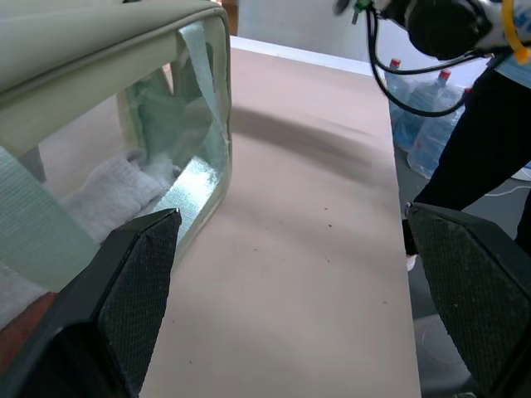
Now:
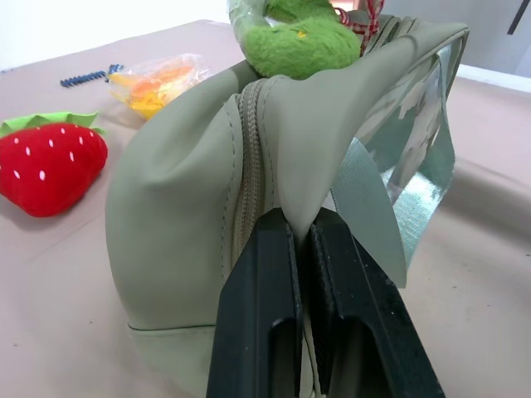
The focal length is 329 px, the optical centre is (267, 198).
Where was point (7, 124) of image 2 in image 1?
out of view
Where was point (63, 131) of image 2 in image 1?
out of view
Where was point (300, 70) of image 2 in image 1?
out of view
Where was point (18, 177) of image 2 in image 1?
out of view
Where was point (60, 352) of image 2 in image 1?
out of view
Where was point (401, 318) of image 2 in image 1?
on the gripper
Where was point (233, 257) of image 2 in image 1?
out of view
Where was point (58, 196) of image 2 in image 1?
out of view
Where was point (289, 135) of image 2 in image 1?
out of view
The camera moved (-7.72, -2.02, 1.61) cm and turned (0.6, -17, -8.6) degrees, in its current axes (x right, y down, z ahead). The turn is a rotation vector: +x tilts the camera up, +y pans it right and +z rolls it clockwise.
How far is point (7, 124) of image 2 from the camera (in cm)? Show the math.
Same point in image 1: out of view, so can't triangulate
Depth by eye ~ 28.8 cm
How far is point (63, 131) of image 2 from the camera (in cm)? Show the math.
Same point in image 1: out of view, so can't triangulate
Depth by eye ~ 27.7 cm
